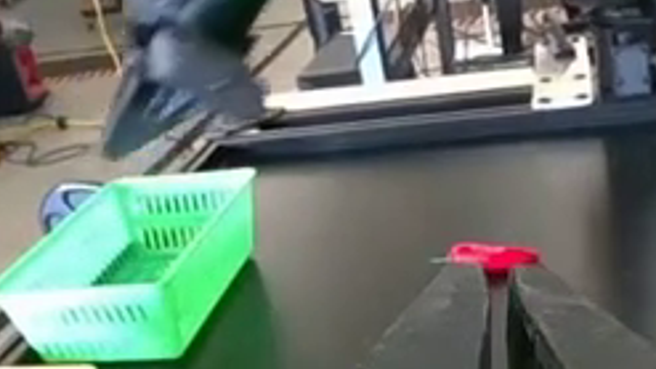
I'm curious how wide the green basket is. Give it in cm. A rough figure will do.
17
